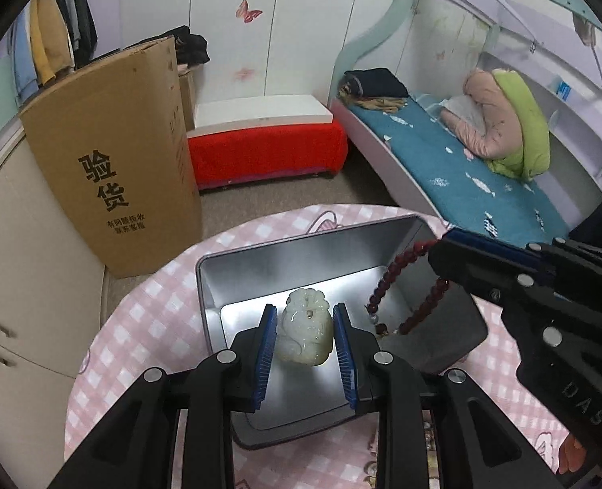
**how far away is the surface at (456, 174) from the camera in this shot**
about 87 cm

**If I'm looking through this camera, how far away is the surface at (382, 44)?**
about 103 cm

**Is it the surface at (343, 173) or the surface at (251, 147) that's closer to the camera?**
the surface at (251, 147)

